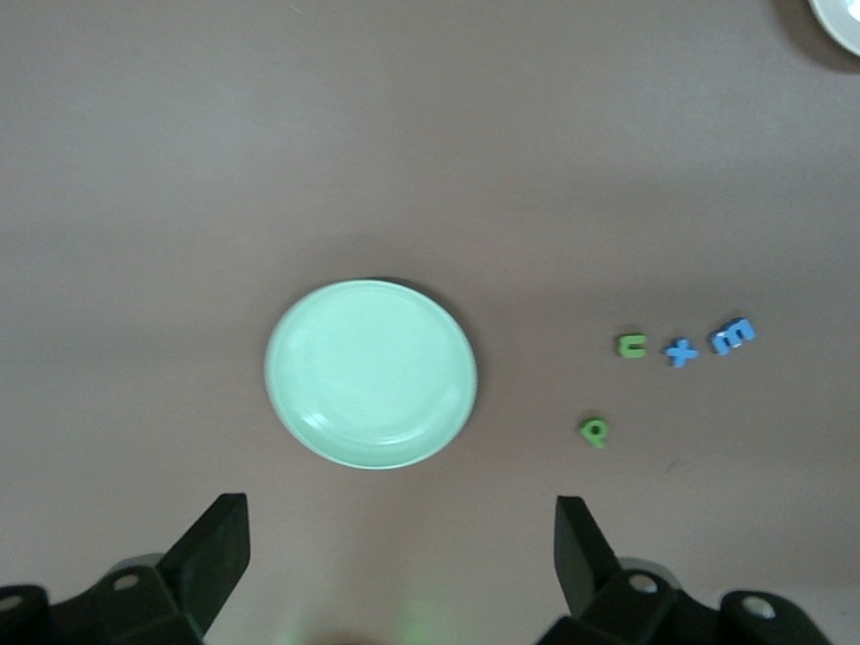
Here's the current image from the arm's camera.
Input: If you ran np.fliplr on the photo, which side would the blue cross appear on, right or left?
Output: left
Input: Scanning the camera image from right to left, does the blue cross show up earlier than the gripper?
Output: yes
